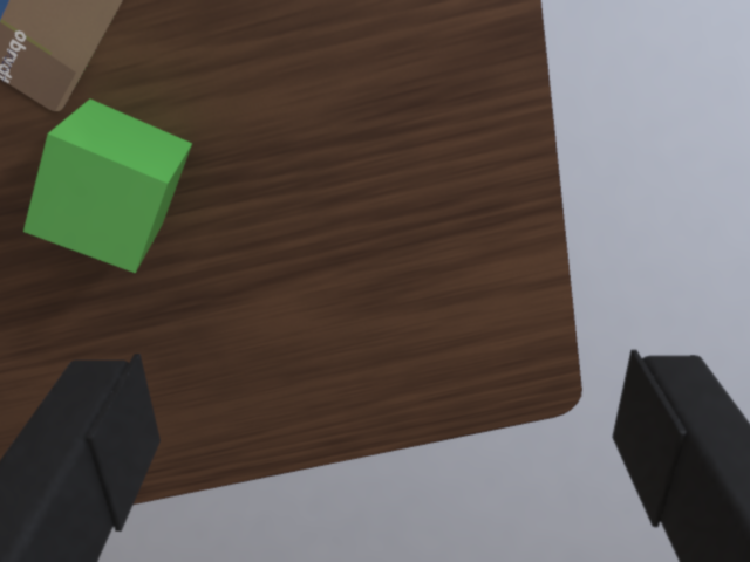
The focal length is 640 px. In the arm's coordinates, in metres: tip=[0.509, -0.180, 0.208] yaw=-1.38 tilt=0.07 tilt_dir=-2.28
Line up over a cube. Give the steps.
Cube: pixel (106, 185)
Spot straight below the gripper: (369, 158)
Gap right in the image ≈ -0.072 m
Gap up in the image ≈ 0.006 m (measured parallel to the ground, though from here the point appears below the landing spot)
Image right, in the arm's axes = (cos(yaw), sin(yaw)) = (cos(-1.38), sin(-1.38)) = (0.190, -0.982)
Image up, in the arm's axes = (-sin(yaw), cos(yaw)) = (0.982, 0.190)
Move = gap right · image right + gap up · image up = -0.072 · (0.190, -0.982) + 0.006 · (0.982, 0.190) = (-0.008, 0.072) m
New position = tip + move = (0.509, -0.180) + (-0.008, 0.072) = (0.501, -0.108) m
Distance to move = √((-0.008)² + 0.072²) = 0.072 m
Lined up already (within 0.02 m)? 0.072 ≥ 0.02, so no
